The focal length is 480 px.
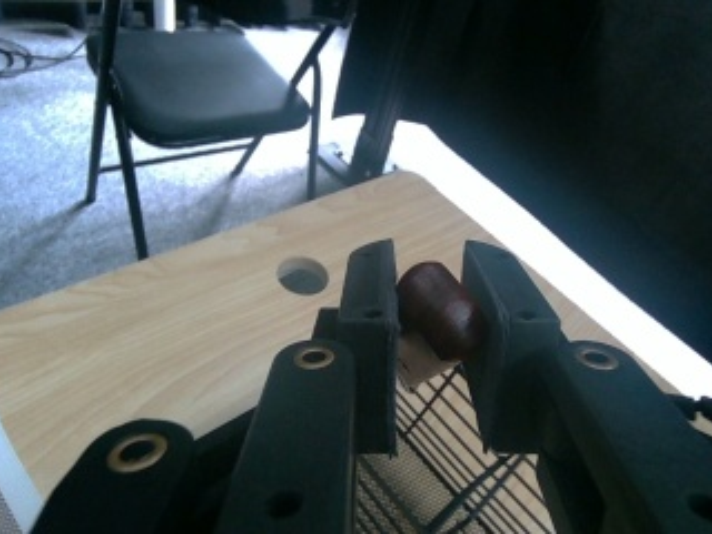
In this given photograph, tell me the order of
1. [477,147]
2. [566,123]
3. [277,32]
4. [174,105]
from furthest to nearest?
[277,32]
[477,147]
[566,123]
[174,105]

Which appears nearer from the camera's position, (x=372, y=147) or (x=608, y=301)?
(x=608, y=301)

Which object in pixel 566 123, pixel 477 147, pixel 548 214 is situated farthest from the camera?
pixel 477 147

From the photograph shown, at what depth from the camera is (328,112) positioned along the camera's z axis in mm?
1749

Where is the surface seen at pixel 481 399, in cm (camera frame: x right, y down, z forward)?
(2.3, 2.4, 8.6)

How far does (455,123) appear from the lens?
1529mm

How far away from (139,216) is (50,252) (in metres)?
0.32

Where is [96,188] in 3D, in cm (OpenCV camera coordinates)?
(-68.3, -20.9, 130.2)

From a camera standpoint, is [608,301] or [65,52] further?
[65,52]

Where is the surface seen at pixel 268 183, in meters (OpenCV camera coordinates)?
(-0.261, -0.251, 1.461)

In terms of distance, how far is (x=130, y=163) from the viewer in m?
0.90

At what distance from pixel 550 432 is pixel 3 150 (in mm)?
1608

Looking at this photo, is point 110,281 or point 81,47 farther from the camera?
point 81,47

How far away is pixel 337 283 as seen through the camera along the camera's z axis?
475 mm

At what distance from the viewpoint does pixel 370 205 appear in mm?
572

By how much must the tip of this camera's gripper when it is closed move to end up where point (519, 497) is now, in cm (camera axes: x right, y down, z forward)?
(11.0, 17.1, 25.1)

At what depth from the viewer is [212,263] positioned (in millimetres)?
455

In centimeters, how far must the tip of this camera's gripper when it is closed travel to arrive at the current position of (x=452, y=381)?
32.5

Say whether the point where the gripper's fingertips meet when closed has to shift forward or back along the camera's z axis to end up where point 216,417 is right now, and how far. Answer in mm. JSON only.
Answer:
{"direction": "forward", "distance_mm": 245}

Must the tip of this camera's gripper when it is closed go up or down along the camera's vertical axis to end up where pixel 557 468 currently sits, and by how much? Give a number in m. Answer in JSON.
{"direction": "down", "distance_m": 0.023}

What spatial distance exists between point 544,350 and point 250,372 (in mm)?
340

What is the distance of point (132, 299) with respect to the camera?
1.338ft

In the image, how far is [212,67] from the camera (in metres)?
1.01

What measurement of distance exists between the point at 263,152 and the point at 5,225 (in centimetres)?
71.6

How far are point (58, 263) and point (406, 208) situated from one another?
2.966ft

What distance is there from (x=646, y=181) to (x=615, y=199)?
0.298 ft

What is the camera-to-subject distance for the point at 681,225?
1105 mm
